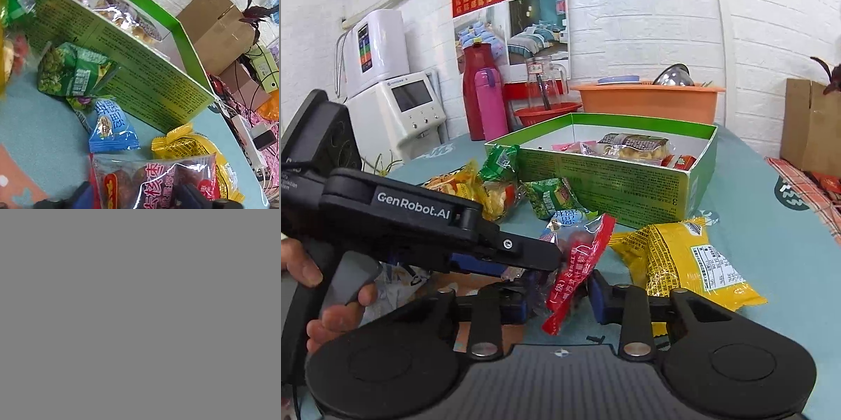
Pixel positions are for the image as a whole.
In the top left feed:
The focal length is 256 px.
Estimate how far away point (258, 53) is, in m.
0.933
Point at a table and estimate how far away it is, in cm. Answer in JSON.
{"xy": [35, 139], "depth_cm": 16.2}
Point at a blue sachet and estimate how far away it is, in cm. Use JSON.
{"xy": [112, 130], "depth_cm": 18.8}
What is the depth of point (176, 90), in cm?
23.5
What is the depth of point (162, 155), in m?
0.221
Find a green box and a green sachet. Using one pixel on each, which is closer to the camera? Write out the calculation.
Green box: at (132, 55), depth: about 20.7 cm
Green sachet: at (74, 69), depth: about 18.1 cm
Compare the depths: 18.1 < 20.7
Closer to the camera: green sachet
